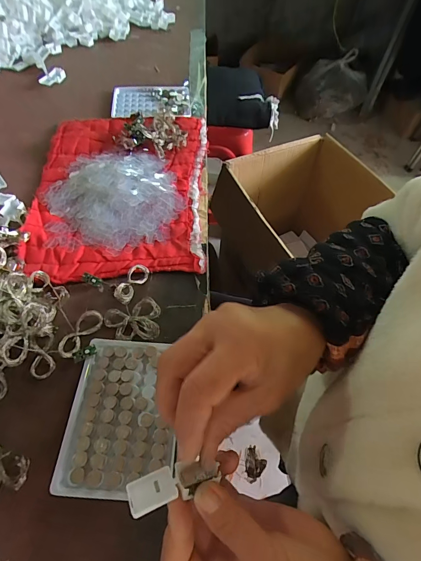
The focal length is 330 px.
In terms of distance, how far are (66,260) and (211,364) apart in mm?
266

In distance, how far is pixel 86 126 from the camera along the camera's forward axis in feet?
1.707

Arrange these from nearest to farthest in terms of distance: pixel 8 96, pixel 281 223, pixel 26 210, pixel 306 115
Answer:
pixel 26 210 → pixel 8 96 → pixel 281 223 → pixel 306 115

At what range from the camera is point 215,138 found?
3.307 feet

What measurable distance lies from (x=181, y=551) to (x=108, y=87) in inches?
26.21

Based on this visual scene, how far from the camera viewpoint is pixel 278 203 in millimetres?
1032

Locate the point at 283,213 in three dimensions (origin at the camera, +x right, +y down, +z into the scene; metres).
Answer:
(0.236, -0.219, 1.065)

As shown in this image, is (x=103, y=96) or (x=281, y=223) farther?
(x=281, y=223)

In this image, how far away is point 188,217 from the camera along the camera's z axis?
41.9cm

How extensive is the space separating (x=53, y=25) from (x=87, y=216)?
1.816 feet

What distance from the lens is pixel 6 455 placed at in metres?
0.270

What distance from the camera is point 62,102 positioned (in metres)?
0.560

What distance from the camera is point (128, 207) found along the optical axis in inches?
16.25

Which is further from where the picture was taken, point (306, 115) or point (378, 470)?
point (306, 115)

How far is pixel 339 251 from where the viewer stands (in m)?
0.277

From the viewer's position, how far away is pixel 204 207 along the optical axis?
0.438 m

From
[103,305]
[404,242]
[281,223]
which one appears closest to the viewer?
[404,242]

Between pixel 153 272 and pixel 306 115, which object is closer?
pixel 153 272

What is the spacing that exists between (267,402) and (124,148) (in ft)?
1.388

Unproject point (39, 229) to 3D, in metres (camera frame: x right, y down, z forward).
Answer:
(-0.208, -0.061, 0.398)

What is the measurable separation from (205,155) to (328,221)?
0.759 metres

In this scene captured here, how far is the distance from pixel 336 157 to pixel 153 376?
34.89 inches

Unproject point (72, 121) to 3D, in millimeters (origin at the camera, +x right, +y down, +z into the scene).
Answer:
(-218, -251, 519)
